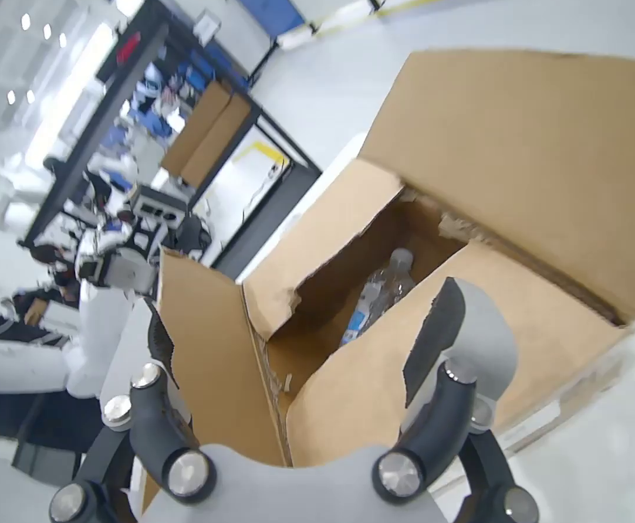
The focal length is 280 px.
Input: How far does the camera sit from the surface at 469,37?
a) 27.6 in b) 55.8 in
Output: b
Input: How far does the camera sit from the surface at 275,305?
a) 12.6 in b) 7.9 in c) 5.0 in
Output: a
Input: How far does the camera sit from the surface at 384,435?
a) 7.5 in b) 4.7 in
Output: a
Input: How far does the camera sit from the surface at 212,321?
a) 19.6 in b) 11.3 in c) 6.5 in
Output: b
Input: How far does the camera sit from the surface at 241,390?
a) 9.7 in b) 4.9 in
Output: a
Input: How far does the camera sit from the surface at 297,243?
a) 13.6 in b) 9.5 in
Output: a
